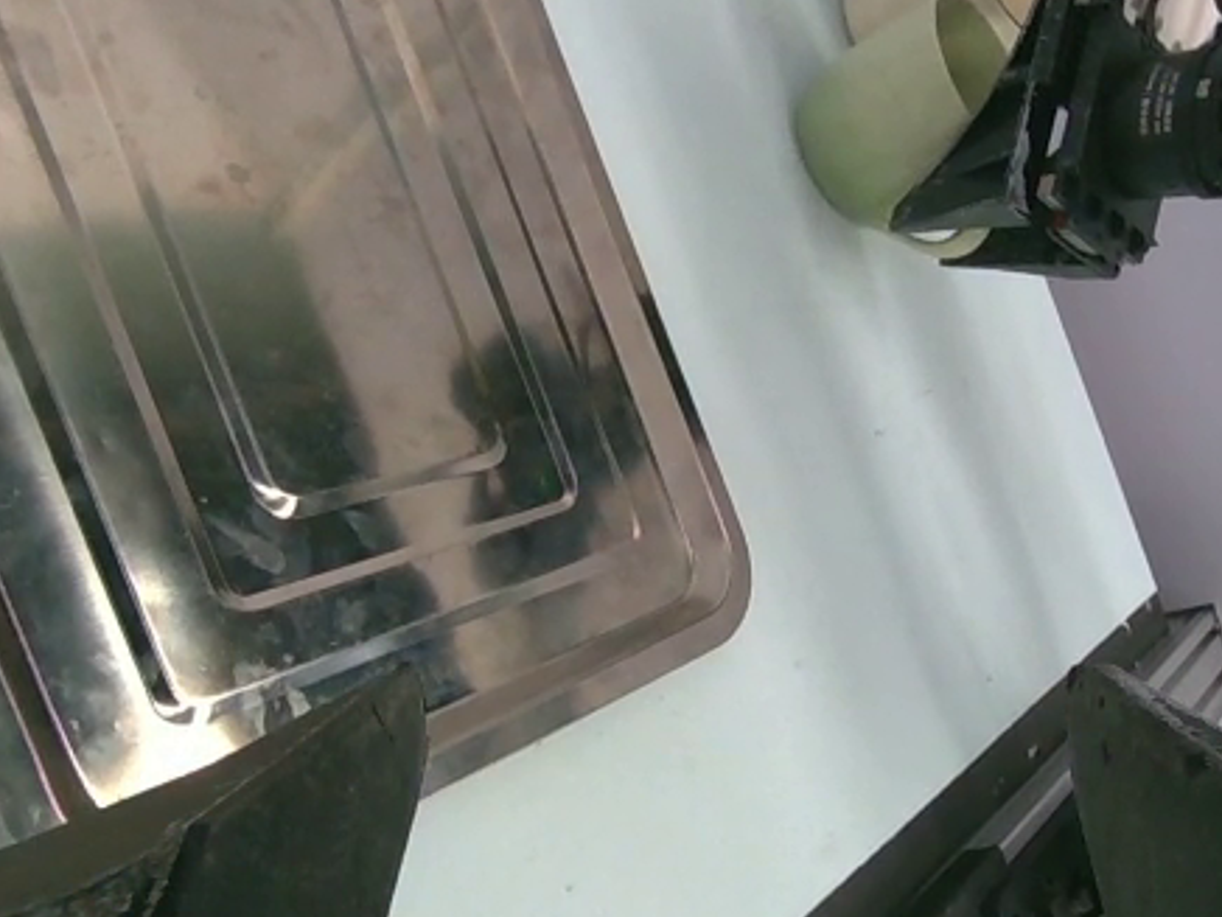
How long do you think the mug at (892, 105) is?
4.6 in.
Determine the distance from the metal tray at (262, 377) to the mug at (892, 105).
12.9 in.
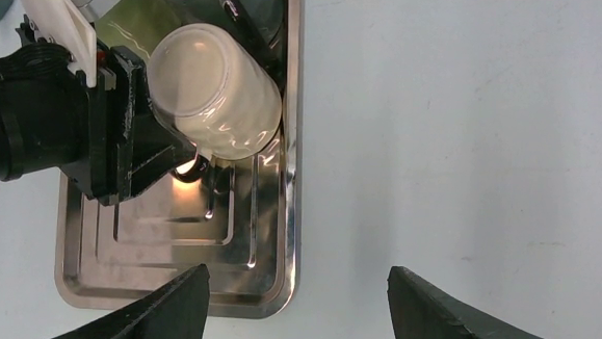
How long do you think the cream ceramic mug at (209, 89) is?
4.5 in.
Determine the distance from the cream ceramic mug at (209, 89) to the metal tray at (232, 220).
4.9 in.
